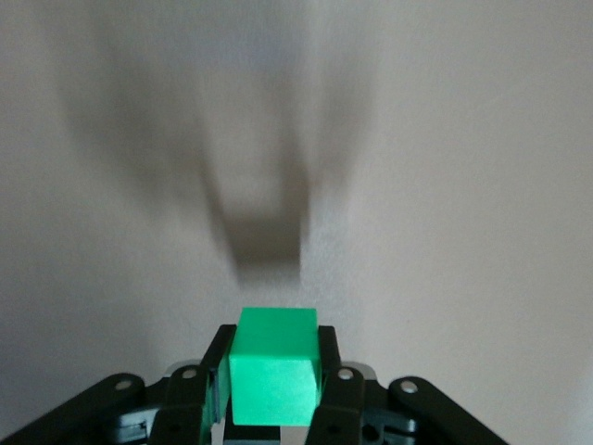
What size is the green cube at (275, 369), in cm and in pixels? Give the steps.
Physical size ~ 4.5 cm
Edges: (275, 308), (275, 425)
Apparent size = 425 - 308 = 117 px
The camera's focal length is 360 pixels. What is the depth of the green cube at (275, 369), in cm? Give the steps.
Distance = focal length * physical size / apparent size = 360 * 4.5 / 117 = 13.8 cm
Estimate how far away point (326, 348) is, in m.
0.138
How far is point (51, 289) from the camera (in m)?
0.205
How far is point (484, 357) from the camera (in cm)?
24.7
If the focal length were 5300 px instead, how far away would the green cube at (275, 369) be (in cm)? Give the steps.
Distance = focal length * physical size / apparent size = 5300 * 4.5 / 117 = 203.8 cm
